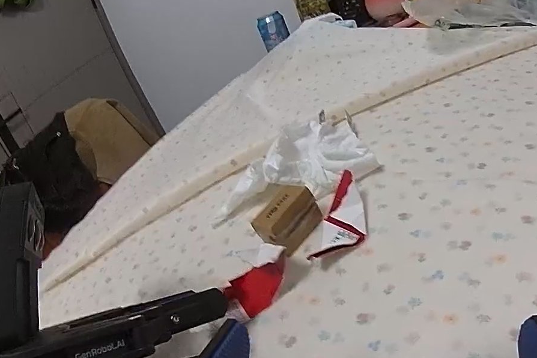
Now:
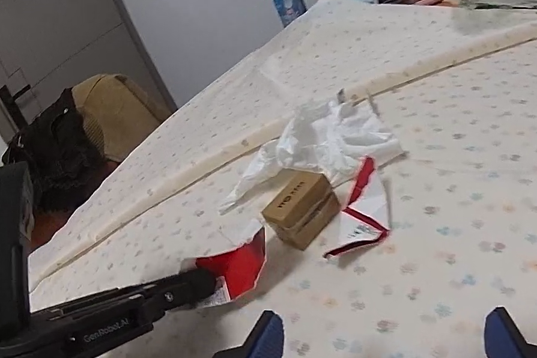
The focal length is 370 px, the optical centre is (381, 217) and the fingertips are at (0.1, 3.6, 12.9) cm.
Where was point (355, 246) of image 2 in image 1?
[335, 249]
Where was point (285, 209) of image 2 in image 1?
[272, 219]
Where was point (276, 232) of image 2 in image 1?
[264, 241]
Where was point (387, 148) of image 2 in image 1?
[364, 162]
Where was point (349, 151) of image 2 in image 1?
[329, 166]
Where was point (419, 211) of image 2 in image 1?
[394, 217]
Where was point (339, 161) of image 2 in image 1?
[320, 175]
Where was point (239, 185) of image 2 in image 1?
[229, 200]
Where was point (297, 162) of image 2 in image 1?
[282, 177]
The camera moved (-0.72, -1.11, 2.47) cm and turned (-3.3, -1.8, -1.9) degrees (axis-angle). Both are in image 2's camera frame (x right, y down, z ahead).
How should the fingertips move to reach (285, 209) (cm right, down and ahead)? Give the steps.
In image 1: (272, 219)
Lens distortion: small
Without the rotation = (272, 219) rotated by (3.3, 1.8, 1.9) degrees = (285, 194)
Parallax in y = 194 - 209 = -15 px
Pixels from centre = 194 - 217 = -23 px
Depth = (focal length * move down - pixels from centre * move ahead) / parallax = (370 * (-1.11) - (-23) * 2.47) / (-15) = (-410.7 - (-56.81)) / (-15) = -353.89 / (-15) = 23.6 cm
Right of the camera: about -6.3 cm
Down from the camera: about -0.5 cm
From the fingertips = (right, down, depth) - fingertips = (-6.3, -0.5, 23.6) - (0.1, 3.6, 12.9) = (-6.4, -4.1, 10.7) cm
Between the fingers? no
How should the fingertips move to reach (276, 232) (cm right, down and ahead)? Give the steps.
In image 1: (264, 241)
Lens distortion: small
Without the rotation = (264, 241) rotated by (3.3, 1.8, 1.9) degrees = (276, 216)
Parallax in y = 216 - 232 = -16 px
Pixels from centre = 216 - 217 = -1 px
Depth = (focal length * move down - pixels from centre * move ahead) / parallax = (370 * (-1.11) - (-1) * 2.47) / (-16) = (-410.7 - (-2.47)) / (-16) = -408.23 / (-16) = 25.5 cm
Right of the camera: about -7.5 cm
Down from the camera: about 1.1 cm
From the fingertips = (right, down, depth) - fingertips = (-7.5, 1.1, 25.5) - (0.1, 3.6, 12.9) = (-7.6, -2.5, 12.6) cm
Between the fingers? no
